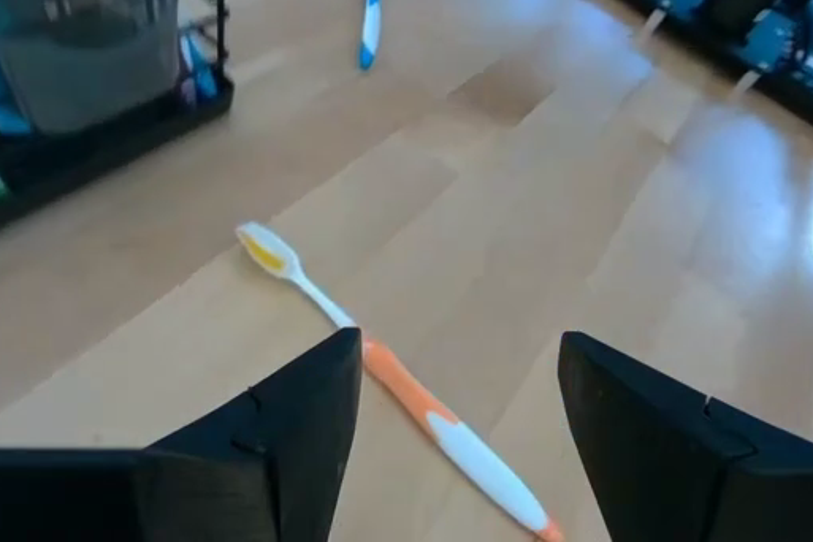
The approach-axis offset between the TCP and the orange-and-white toothbrush at pixel (409, 408) is 8 centimeters.
Relative to the gripper, the orange-and-white toothbrush at pixel (409, 408) is on the left.
